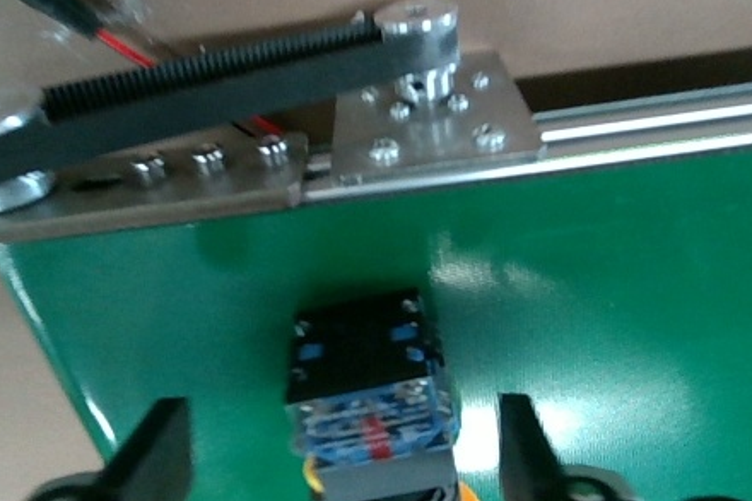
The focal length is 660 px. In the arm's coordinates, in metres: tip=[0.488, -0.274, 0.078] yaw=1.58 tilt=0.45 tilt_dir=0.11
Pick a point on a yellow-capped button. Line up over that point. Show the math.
Yellow-capped button: pixel (371, 411)
Where the gripper would land: (346, 422)
Offset right in the picture ≈ 0.006 m
Offset up in the picture ≈ 0.019 m
Picture right, in the arm's axes = (cos(yaw), sin(yaw)) = (cos(1.58), sin(1.58)) = (-0.009, 1.000)
Picture up, in the arm's axes = (-sin(yaw), cos(yaw)) = (-1.000, -0.009)
Move = offset right × picture right + offset up × picture up = 0.006 × (-0.009, 1.000) + 0.019 × (-1.000, -0.009) = (-0.019, 0.006) m
Target = tip + move = (0.488, -0.274) + (-0.019, 0.006) = (0.469, -0.268) m
Length of the move = √((-0.019)² + 0.006²) = 0.01992 m
Lined up to begin with (within 0.02 m)? 0.01992 < 0.02, so yes
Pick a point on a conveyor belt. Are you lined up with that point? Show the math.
Conveyor belt: pixel (657, 267)
Where the gripper would land: (346, 422)
Offset right in the picture ≈ 0.078 m
Offset up in the picture ≈ 0.032 m
Picture right, in the arm's axes = (cos(yaw), sin(yaw)) = (cos(1.58), sin(1.58)) = (-0.009, 1.000)
Picture up, in the arm's axes = (-sin(yaw), cos(yaw)) = (-1.000, -0.009)
Move = offset right × picture right + offset up × picture up = 0.078 × (-0.009, 1.000) + 0.032 × (-1.000, -0.009) = (-0.033, 0.078) m
Target = tip + move = (0.488, -0.274) + (-0.033, 0.078) = (0.455, -0.196) m
Length of the move = √((-0.033)² + 0.078²) = 0.085 m
Lined up (within 0.02 m)? 0.085 ≥ 0.02, so no
